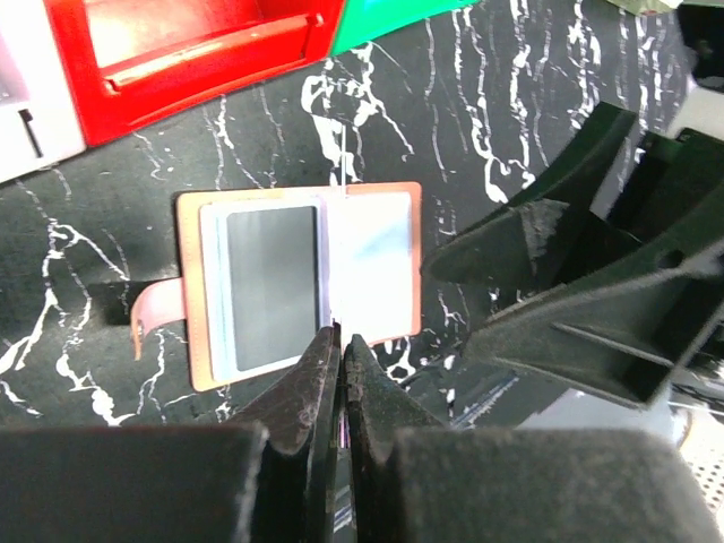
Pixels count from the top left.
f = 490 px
### Of the spot at (421, 301) and the spot at (618, 356), is the latter farther from the camera? Write 1 for yes and 0 for no.
0

### Of the spot at (663, 464) and the spot at (23, 155), which has the smaller depth?
the spot at (663, 464)

### How far into the scene is the spot at (113, 174), counting from the camera?
216 mm

### depth of the spot at (354, 301)
307 mm

